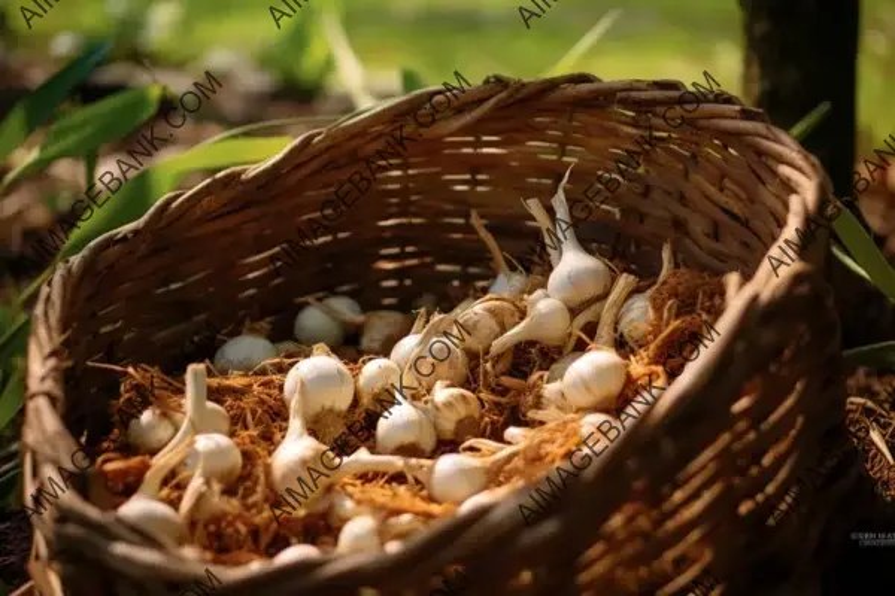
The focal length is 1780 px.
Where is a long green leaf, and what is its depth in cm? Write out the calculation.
Location: (167, 182)
Endpoints: (60, 254), (290, 137)
Apparent size = sqrt((290 - 60)^2 + (254 - 137)^2) = 258 px
Physical size ≈ 21.2 cm
Depth = focal length * physical size / apparent size = 1780 * 21.2 / 258 = 146.3 cm
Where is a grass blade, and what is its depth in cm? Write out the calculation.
Location: (583, 43)
Endpoints: (542, 75), (621, 9)
Apparent size = sqrt((621 - 542)^2 + (75 - 9)^2) = 103 px
Physical size ≈ 9.3 cm
Depth = focal length * physical size / apparent size = 1780 * 9.3 / 103 = 160.7 cm
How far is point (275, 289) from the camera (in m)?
1.454
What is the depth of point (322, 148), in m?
1.371
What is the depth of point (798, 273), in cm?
108.4
